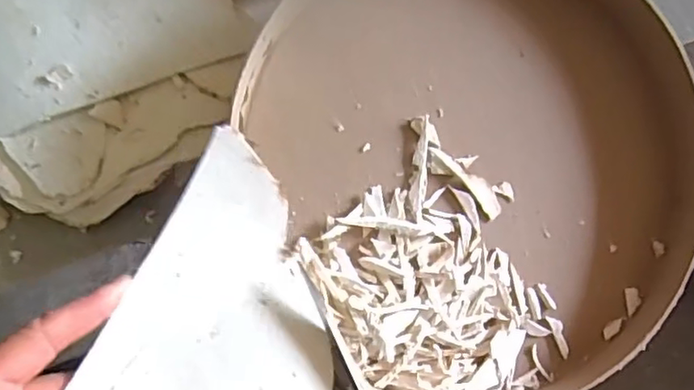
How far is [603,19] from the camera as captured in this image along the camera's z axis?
0.40 metres

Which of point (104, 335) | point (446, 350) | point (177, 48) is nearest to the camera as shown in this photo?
point (104, 335)

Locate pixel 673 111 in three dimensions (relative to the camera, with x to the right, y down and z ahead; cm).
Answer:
(22.0, -5.6, 39.3)

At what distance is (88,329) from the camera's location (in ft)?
0.97

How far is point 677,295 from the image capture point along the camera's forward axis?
374mm

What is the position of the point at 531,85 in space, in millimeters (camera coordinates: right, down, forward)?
(127, -74, 412)

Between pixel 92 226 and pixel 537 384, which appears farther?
pixel 92 226

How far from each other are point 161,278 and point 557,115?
274 mm

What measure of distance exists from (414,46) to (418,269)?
0.478 ft

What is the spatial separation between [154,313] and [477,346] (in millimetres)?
203

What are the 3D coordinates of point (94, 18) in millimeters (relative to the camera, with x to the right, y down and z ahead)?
(-152, -107, 413)

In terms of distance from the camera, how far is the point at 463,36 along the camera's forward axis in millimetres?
409

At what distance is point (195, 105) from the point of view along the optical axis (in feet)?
1.36

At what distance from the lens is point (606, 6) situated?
0.39 meters

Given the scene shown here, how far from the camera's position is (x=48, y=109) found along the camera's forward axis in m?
0.41

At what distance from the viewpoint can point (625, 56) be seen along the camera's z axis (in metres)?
0.40

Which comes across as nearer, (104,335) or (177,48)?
(104,335)

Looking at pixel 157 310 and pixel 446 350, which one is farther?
pixel 446 350

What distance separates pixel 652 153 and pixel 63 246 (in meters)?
0.41

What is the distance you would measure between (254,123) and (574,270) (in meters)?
0.23

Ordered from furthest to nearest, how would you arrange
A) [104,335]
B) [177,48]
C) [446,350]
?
[177,48], [446,350], [104,335]

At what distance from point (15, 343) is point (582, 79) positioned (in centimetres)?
35.9

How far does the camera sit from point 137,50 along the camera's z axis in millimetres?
415
